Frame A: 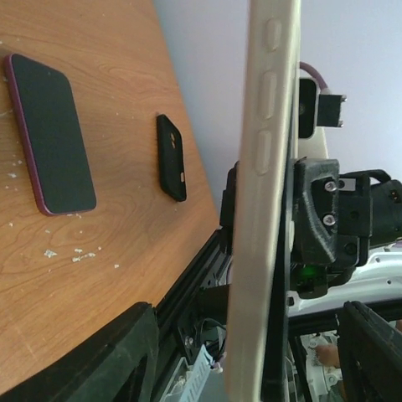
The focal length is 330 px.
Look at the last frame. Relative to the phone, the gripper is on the right.
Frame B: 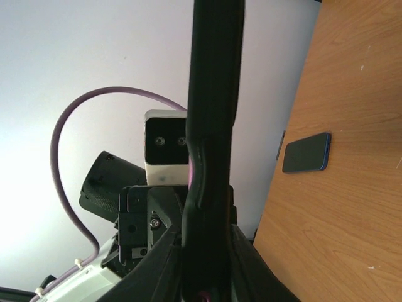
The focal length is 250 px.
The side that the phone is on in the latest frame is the right.
